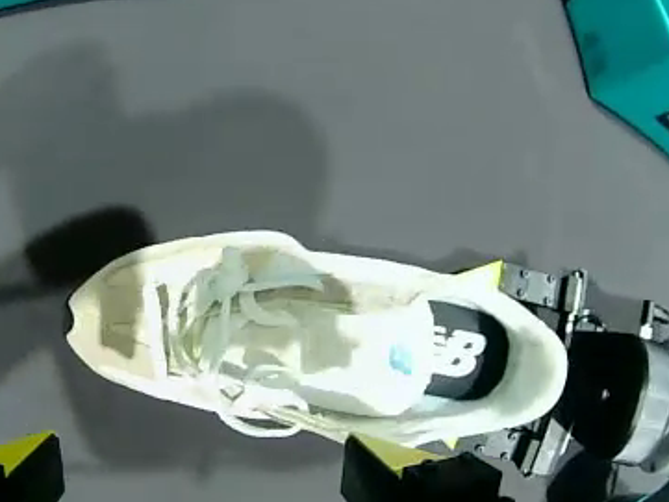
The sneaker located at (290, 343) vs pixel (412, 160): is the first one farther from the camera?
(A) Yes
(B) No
(B) No
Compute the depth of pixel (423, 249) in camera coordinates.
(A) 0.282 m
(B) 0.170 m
(A) 0.282 m
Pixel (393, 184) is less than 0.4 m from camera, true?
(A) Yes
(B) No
(A) Yes
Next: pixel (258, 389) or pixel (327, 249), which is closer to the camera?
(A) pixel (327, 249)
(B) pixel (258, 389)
(B) pixel (258, 389)
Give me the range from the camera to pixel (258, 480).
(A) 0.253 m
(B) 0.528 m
(A) 0.253 m
